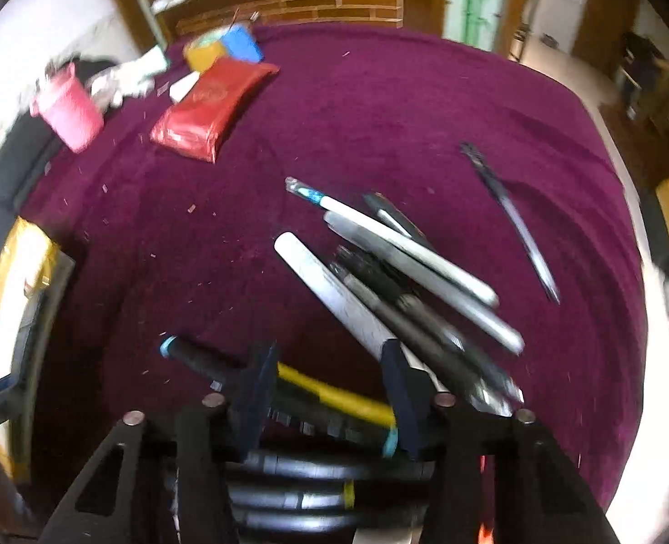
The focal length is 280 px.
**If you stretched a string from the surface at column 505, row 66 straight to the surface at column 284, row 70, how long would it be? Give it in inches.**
12.6 in

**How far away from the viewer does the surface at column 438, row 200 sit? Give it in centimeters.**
The camera is 18.9 cm from the surface at column 438, row 200.

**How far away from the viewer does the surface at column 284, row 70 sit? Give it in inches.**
About 11.2 in.

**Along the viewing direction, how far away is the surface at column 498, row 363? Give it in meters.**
0.139 m.

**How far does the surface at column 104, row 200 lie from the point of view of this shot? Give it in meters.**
Roughly 0.228 m from the viewpoint.

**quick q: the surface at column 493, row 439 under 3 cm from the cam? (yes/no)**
no

